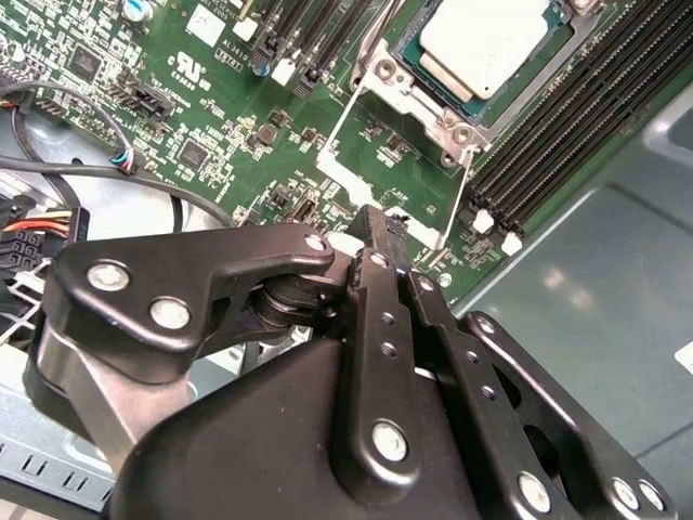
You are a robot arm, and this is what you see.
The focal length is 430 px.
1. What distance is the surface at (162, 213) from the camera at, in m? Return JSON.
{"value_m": 0.237}
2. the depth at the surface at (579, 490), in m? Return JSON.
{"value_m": 0.084}
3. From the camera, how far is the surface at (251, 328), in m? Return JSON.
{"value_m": 0.106}
